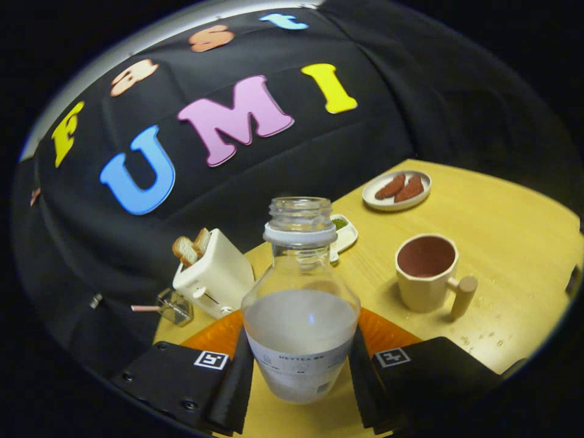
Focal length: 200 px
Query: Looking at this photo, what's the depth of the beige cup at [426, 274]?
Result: about 243 millimeters
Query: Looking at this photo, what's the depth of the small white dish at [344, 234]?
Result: about 467 millimeters
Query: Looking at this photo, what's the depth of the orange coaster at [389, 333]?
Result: about 86 millimeters
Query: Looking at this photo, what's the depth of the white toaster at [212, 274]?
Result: about 339 millimeters
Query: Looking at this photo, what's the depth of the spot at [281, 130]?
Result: about 651 millimeters
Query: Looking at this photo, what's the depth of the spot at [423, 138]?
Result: about 771 millimeters
